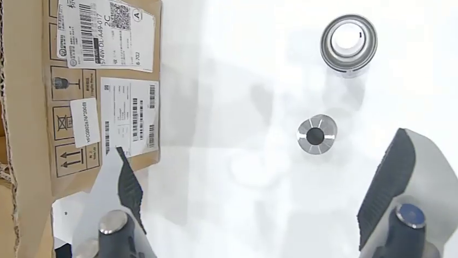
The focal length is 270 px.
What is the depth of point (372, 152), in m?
0.299
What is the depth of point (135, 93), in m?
0.336
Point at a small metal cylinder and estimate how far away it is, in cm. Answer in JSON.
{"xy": [349, 39], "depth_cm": 19.1}
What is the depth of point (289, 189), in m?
0.340
